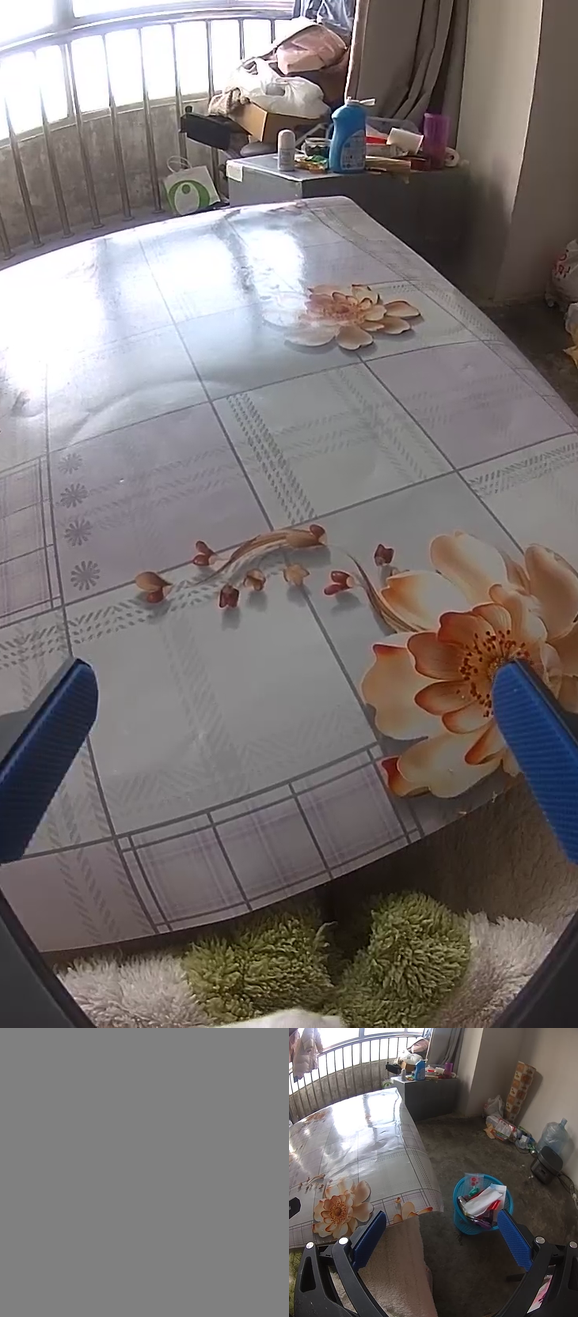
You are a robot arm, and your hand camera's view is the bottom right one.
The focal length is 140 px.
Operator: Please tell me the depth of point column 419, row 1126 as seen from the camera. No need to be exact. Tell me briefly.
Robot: Its depth is about 117 cm.
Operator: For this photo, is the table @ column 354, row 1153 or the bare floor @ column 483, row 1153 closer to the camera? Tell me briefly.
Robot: The table, by the look of it.
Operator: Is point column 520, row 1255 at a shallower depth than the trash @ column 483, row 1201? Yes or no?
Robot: Yes.
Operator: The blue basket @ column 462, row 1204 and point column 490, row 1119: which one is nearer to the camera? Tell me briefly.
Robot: The blue basket @ column 462, row 1204 is closer.
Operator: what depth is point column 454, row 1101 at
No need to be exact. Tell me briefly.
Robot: It's roughly 136 cm from the lens.
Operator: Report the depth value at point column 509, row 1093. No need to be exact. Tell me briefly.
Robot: 112 cm from the camera.
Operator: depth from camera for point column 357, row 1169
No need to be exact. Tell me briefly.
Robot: Point column 357, row 1169 sits about 22 cm away.
